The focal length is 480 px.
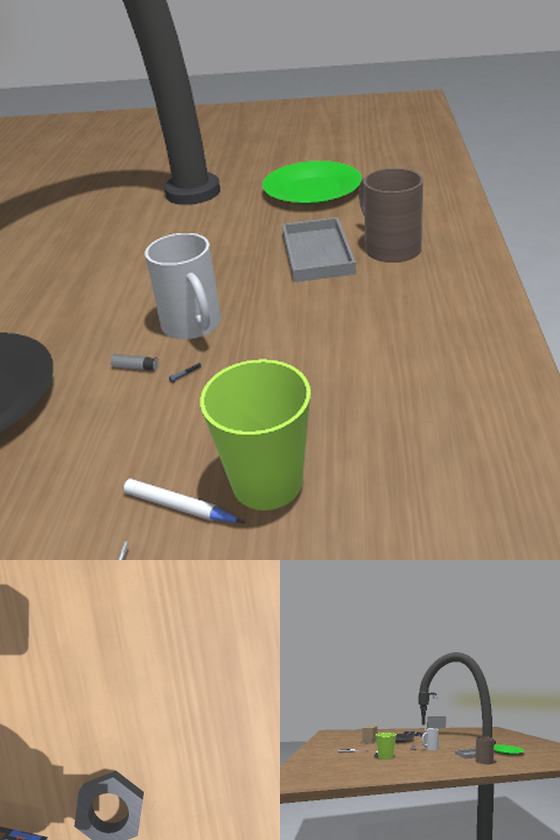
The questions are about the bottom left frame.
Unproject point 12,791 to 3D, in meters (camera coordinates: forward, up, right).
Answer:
(0.254, -0.049, -0.068)

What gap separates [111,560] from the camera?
24.6cm

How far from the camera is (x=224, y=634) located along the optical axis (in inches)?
9.68

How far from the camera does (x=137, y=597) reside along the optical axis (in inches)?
9.70

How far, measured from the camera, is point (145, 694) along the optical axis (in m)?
0.25

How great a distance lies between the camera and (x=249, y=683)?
9.71 inches

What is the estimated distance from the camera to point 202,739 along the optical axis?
0.25m

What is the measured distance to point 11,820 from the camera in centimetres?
25.5

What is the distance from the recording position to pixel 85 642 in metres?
0.25

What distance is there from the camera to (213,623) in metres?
0.25

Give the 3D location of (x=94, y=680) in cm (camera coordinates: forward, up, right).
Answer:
(24.9, 1.0, -2.3)

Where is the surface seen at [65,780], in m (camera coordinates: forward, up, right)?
(0.253, -0.043, -0.040)
